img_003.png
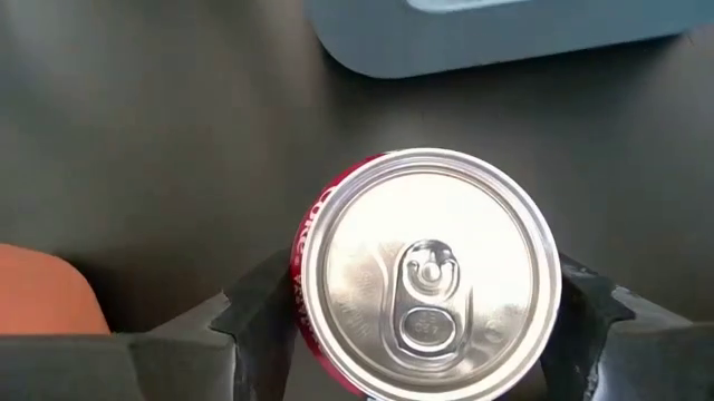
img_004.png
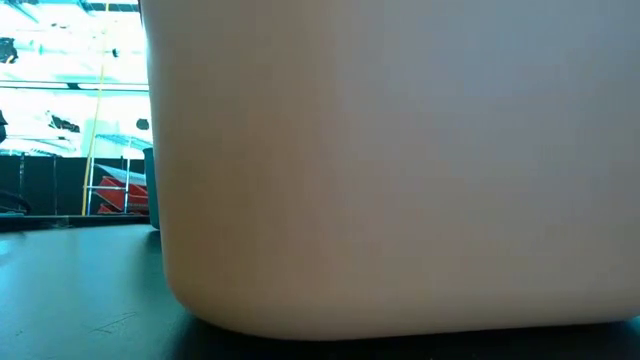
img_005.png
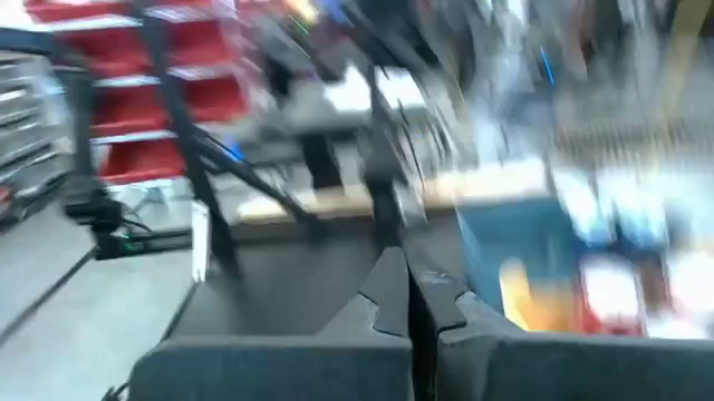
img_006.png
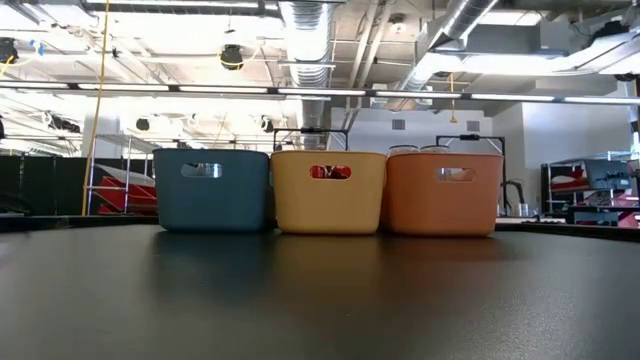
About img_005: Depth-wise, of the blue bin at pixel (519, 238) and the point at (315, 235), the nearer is the blue bin at pixel (519, 238).
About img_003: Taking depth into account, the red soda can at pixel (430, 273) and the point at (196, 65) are 21.7 cm apart.
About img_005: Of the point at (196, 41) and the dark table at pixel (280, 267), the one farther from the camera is the point at (196, 41).
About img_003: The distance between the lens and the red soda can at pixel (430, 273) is 7.4 cm.
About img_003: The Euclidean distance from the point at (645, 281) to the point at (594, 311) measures 16.8 cm.
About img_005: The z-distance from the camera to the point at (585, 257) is 48.5 cm.
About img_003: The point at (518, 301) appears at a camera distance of 7.3 cm.
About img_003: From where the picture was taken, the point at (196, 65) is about 22.6 cm away.
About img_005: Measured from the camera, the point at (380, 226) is 78.3 cm away.
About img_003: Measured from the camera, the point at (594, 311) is 6.6 cm away.
